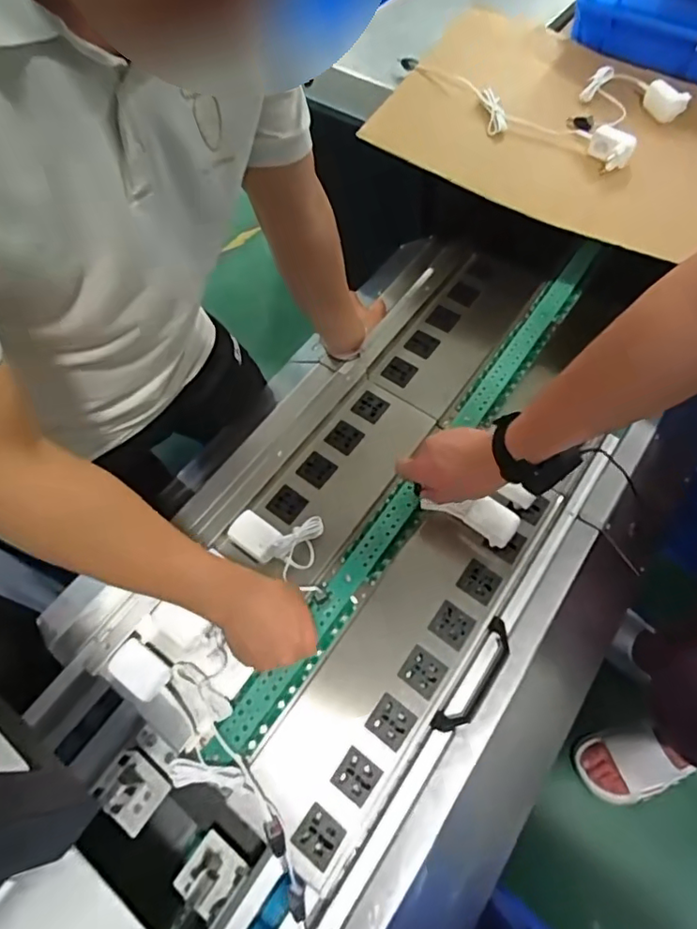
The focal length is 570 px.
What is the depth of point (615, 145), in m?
0.793
